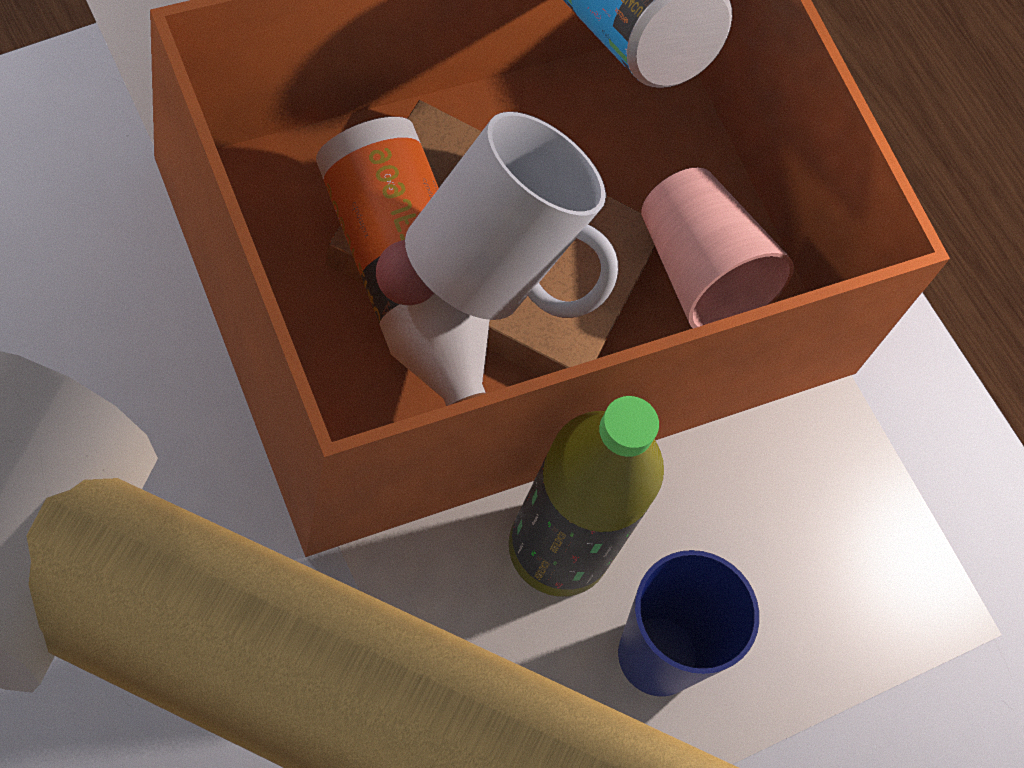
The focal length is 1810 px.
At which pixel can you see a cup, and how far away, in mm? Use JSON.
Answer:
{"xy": [687, 623], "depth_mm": 1138}

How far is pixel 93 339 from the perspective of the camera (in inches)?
45.86

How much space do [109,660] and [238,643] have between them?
0.051 metres

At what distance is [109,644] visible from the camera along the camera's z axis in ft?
2.111

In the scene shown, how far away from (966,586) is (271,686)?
0.683 metres

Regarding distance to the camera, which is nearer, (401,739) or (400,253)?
(401,739)

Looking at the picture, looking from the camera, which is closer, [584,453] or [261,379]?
[584,453]

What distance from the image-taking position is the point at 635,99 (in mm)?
1305

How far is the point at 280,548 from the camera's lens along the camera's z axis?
112.9cm

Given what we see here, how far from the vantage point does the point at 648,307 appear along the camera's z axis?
123.7 cm

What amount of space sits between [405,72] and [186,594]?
0.668 metres

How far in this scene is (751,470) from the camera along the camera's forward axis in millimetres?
1203

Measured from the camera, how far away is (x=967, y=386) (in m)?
1.257

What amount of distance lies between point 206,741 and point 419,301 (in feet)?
0.953

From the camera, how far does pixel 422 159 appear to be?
115.8cm

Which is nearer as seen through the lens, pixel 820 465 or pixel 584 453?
pixel 584 453

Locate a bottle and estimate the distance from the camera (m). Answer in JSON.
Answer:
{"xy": [380, 216], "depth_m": 1.132}

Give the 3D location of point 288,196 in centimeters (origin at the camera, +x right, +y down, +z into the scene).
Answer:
(-15.1, -12.7, 122.7)

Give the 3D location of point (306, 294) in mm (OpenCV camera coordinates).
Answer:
(-136, -59, 1199)
